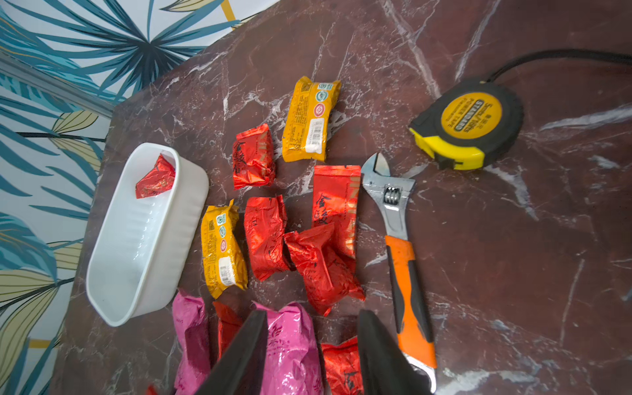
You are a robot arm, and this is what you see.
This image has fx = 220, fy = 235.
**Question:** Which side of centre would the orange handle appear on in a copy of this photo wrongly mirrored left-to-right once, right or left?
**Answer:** left

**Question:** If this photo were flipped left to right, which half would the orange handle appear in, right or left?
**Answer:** left

